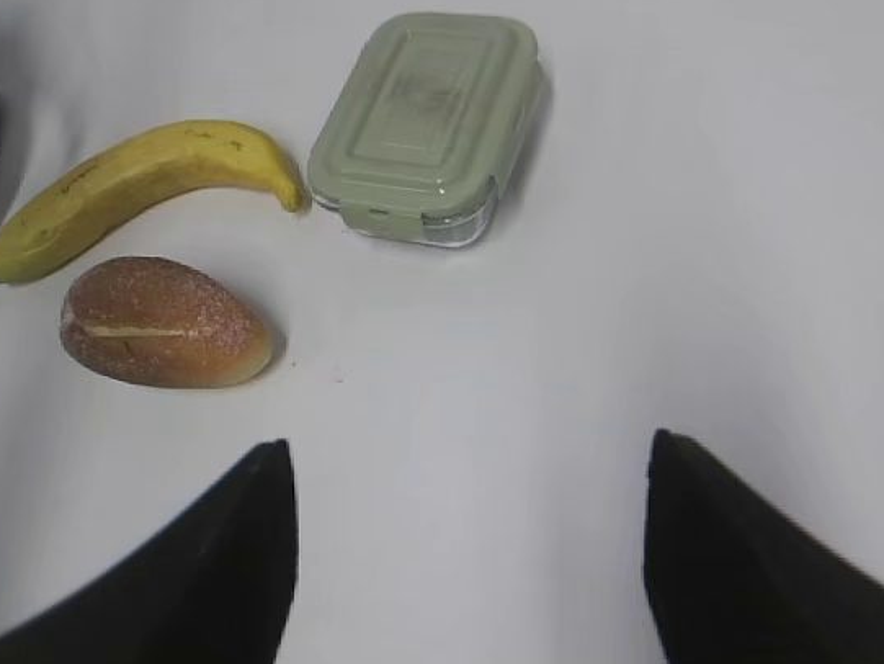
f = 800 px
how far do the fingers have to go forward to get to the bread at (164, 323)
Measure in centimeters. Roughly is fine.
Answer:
25
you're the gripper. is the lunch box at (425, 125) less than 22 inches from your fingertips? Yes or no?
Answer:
yes
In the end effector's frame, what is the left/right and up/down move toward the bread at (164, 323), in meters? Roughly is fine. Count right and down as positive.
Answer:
-0.14, 0.08
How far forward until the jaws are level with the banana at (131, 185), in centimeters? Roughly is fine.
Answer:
37
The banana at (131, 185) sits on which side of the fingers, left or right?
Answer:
left
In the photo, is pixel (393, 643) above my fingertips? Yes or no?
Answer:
no
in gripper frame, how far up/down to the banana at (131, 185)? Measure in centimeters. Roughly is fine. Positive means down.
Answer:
5
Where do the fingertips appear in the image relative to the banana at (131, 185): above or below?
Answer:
below
